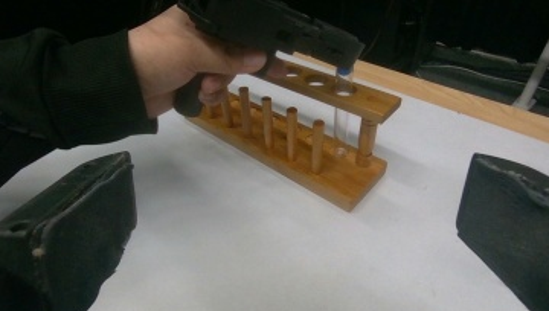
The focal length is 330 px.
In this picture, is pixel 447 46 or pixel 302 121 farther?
pixel 447 46

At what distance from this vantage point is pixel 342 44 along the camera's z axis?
0.248 metres

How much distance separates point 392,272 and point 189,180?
20.1 centimetres

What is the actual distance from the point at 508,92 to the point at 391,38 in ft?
2.135

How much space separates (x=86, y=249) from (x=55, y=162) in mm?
361

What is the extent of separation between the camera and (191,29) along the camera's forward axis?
22.8 cm

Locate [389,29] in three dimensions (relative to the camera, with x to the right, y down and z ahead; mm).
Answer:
(524, -575, 1511)

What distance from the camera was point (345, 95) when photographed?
295 millimetres

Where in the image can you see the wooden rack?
(298, 127)

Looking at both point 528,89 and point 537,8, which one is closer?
point 528,89

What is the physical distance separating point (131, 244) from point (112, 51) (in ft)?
0.513

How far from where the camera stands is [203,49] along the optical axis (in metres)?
0.228

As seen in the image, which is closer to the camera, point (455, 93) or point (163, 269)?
point (163, 269)

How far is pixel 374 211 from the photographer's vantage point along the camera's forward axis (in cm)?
29.8

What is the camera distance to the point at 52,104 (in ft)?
0.701

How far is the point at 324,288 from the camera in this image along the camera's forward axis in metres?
0.243

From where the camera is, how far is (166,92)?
0.247 m

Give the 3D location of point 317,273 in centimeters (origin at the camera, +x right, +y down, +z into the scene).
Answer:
(3.2, 8.9, 25.3)
